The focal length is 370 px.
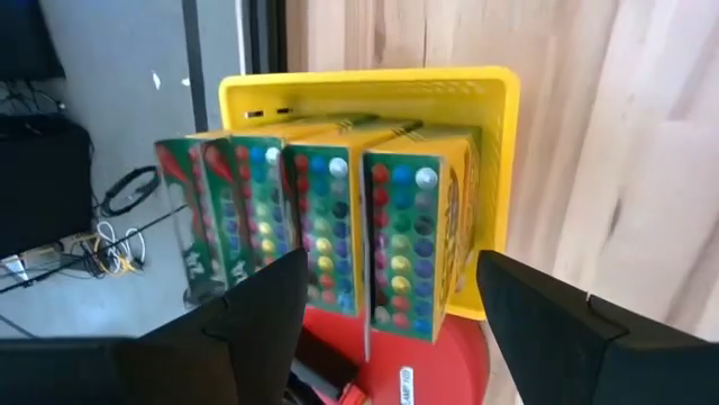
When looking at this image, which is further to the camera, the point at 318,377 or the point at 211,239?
the point at 318,377

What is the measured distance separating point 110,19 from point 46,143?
629 mm

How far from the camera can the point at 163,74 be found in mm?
1413

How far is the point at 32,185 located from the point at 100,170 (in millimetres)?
272

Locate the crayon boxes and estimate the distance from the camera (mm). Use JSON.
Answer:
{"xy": [326, 230], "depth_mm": 134}

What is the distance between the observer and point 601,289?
0.197m

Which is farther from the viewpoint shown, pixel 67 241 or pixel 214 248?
pixel 67 241

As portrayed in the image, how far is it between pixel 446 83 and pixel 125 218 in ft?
6.661

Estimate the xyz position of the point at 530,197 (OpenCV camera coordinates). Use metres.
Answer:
(0.092, -0.005, 0.199)

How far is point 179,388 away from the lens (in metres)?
0.046

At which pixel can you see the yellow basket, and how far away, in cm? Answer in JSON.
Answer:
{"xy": [493, 146], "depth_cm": 15.1}

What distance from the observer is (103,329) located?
2.284 meters

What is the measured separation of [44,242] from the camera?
174.4 centimetres

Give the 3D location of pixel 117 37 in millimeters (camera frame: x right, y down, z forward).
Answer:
(-1000, -685, 1468)

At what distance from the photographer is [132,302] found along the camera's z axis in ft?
6.630

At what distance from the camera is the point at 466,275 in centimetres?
17.3

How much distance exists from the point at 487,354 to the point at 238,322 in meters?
0.215

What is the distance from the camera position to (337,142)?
0.130 metres

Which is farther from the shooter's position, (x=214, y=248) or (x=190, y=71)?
(x=190, y=71)
